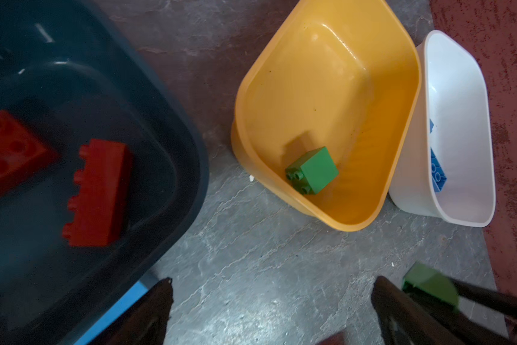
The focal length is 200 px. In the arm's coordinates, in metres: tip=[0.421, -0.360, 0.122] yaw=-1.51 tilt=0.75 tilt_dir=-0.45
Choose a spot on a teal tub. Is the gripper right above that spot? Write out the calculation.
Teal tub: pixel (180, 125)
Spot straight below the gripper: (222, 250)
Error right in the image ~ -0.043 m
Error up in the image ~ 0.085 m
Image right, in the arm's axes = (cos(yaw), sin(yaw)) = (cos(-1.51), sin(-1.51)) = (0.061, -0.998)
Image up, in the arm's axes = (-sin(yaw), cos(yaw)) = (0.998, 0.061)
Move = error right * image right + error up * image up = -0.043 * (0.061, -0.998) + 0.085 * (0.998, 0.061) = (0.082, 0.048) m
New position = tip + move = (0.421, -0.360) + (0.082, 0.048) = (0.503, -0.312) m
Distance to move = sqrt(0.082**2 + 0.048**2) = 0.095 m
Lined up (within 0.02 m)? 0.095 >= 0.02, so no
